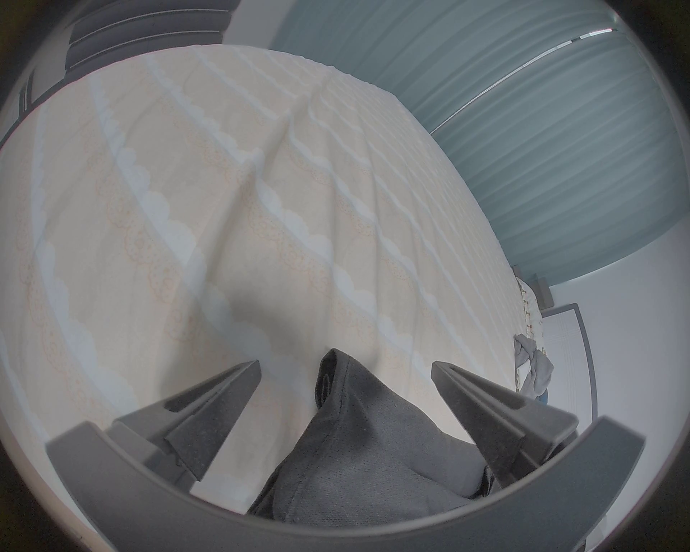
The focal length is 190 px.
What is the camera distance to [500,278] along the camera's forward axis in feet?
1.926

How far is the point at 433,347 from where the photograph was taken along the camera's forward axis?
183mm

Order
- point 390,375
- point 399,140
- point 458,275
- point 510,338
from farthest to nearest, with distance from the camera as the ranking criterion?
point 510,338 → point 399,140 → point 458,275 → point 390,375

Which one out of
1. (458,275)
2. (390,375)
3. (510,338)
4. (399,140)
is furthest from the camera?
(510,338)

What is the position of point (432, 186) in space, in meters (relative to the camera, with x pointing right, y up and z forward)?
(0.205, 0.205, 0.377)

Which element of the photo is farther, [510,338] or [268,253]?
[510,338]

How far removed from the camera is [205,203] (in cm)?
9.6

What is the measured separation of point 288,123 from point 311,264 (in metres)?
0.166

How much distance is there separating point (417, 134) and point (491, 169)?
873 mm

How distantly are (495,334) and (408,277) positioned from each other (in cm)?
35.5

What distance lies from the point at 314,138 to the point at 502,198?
5.005 feet

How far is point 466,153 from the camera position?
98.7 cm

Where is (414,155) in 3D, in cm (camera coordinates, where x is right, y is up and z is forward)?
(17.8, 30.0, 39.7)

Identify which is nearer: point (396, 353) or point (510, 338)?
point (396, 353)

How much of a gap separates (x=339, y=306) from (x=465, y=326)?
0.746 feet

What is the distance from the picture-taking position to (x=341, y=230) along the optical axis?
0.156m

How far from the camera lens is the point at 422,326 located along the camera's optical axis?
182mm

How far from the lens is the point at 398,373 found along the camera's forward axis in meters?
0.144

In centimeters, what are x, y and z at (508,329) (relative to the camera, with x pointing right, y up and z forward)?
(53.4, -17.3, 46.6)

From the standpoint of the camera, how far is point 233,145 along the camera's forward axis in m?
0.121

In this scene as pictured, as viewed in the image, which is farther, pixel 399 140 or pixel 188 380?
pixel 399 140

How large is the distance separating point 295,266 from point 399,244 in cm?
12.8

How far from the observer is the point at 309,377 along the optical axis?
102mm
